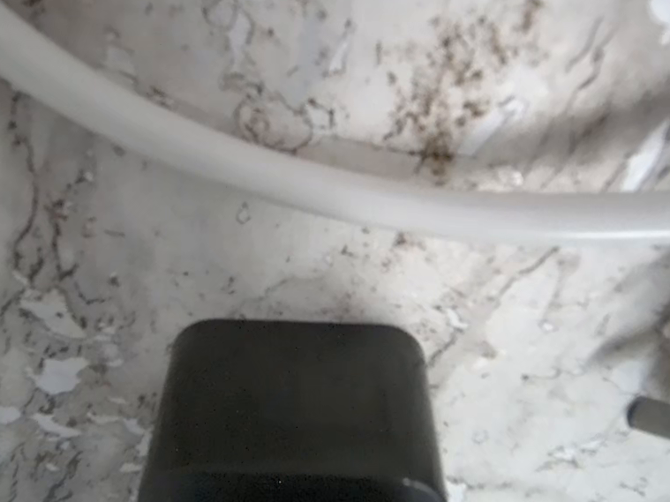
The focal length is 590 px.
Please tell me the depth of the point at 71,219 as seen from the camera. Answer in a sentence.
The camera is 9.7 centimetres from the point at 71,219.
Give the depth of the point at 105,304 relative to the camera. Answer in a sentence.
Its depth is about 10.8 centimetres.
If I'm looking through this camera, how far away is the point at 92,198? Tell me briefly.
9.5 centimetres.
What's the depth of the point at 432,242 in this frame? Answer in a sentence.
It's 10.3 centimetres away.
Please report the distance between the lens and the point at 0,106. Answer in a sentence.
I'd say 8.6 centimetres.
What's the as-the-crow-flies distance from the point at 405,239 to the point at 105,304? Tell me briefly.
Just about 5.6 centimetres.
